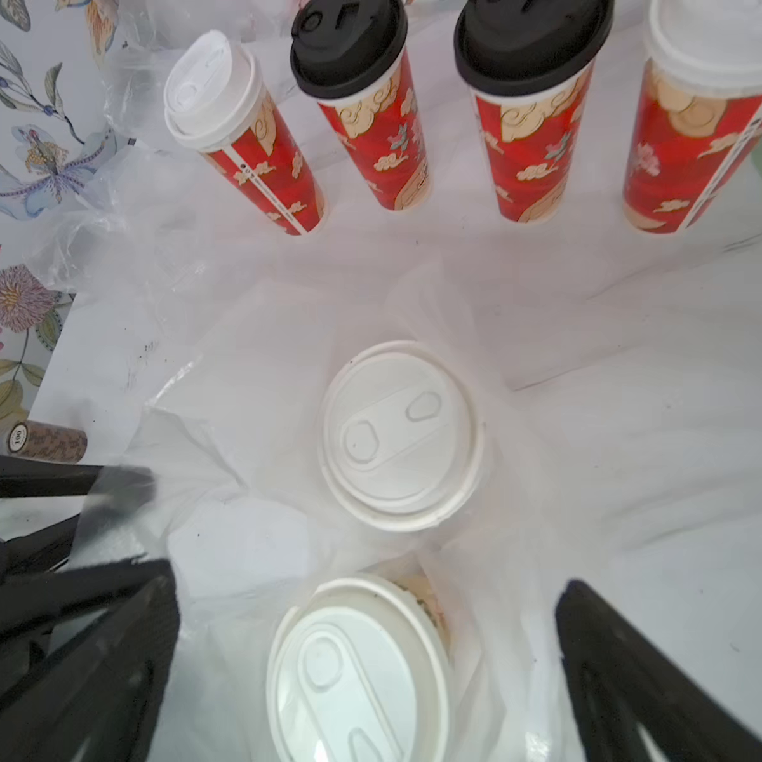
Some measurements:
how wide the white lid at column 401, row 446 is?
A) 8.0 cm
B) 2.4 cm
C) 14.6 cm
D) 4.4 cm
A
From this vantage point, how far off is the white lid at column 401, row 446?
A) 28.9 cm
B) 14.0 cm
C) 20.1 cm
C
